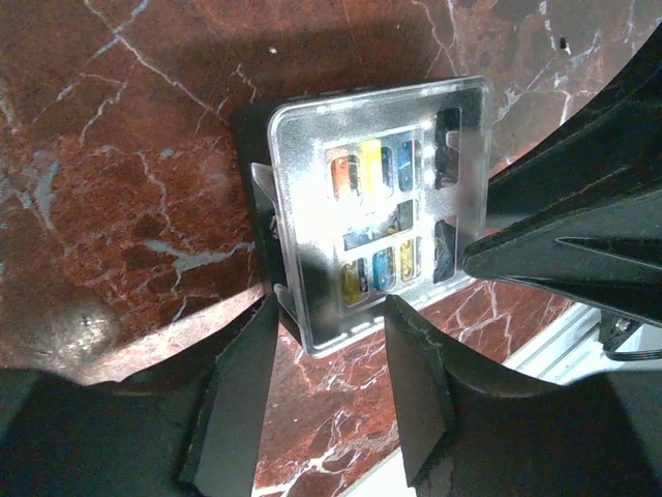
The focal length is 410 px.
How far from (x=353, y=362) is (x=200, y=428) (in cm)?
14.4

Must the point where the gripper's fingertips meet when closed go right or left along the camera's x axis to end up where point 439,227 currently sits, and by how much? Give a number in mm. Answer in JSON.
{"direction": "right", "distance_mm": 46}

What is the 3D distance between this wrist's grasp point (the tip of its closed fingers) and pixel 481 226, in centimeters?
7.3

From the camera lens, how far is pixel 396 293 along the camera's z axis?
0.492 feet

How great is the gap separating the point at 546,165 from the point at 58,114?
16.9 cm

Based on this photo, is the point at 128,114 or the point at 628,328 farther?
the point at 628,328

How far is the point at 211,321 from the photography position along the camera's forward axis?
15.5cm

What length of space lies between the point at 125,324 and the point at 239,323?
5.2 cm

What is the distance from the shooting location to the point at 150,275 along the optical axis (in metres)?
0.14

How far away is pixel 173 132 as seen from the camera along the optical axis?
12.7cm

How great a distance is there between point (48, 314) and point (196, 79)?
0.09 metres

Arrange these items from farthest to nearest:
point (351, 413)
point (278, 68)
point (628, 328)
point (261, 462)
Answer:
1. point (628, 328)
2. point (351, 413)
3. point (261, 462)
4. point (278, 68)

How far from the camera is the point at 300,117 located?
10.9 cm

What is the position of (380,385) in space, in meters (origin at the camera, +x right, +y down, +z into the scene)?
(0.026, 0.074, 0.221)

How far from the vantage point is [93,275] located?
0.420 feet

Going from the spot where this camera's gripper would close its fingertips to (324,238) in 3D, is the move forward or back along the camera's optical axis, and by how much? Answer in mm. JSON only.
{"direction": "back", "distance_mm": 24}

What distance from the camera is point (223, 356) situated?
8.8 cm

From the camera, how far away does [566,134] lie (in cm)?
15.6

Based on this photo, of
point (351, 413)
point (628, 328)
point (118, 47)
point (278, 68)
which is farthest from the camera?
point (628, 328)

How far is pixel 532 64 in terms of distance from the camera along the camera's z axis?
0.20 meters

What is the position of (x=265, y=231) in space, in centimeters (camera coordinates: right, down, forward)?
(-2.2, -0.6, 13.5)

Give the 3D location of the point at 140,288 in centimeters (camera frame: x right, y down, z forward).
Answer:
(-6.5, 1.3, 13.7)

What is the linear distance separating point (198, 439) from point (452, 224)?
11.9 cm

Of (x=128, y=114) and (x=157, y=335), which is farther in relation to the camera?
(x=157, y=335)

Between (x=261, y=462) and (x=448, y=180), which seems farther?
(x=261, y=462)

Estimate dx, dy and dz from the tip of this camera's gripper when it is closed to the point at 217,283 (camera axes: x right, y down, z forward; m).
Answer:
(-0.037, -0.005, 0.001)

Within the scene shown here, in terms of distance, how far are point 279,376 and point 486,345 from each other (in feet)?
0.49
